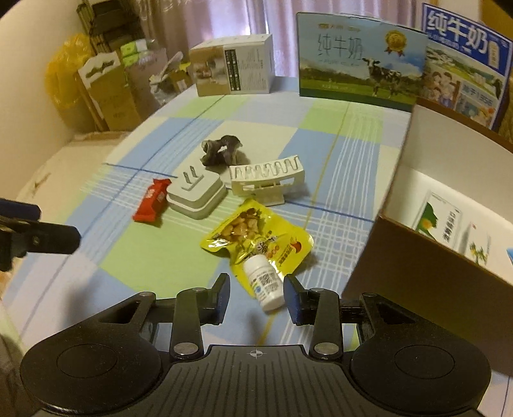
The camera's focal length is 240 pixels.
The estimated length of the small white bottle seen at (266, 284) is 5 cm.
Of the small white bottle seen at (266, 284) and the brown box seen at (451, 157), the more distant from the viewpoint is the brown box.
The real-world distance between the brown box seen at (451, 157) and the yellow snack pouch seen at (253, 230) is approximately 30 cm.
